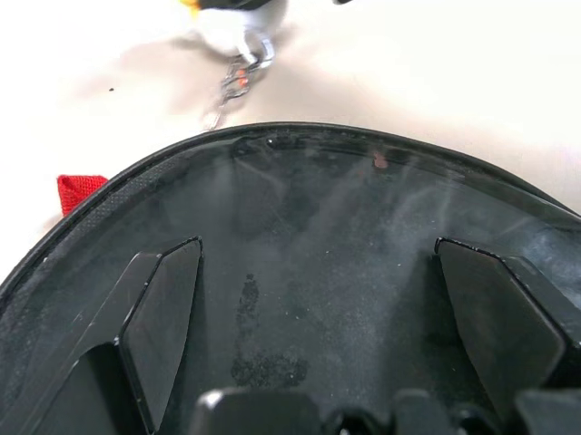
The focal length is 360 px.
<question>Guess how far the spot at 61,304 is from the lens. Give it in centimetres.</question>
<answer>around 9.5 centimetres</answer>
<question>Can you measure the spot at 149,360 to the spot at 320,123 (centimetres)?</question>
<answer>around 10.0 centimetres</answer>
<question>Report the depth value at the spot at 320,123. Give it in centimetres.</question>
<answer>around 13.4 centimetres</answer>
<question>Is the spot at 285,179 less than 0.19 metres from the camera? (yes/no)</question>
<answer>yes</answer>
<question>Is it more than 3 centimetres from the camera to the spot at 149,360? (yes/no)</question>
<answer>yes</answer>
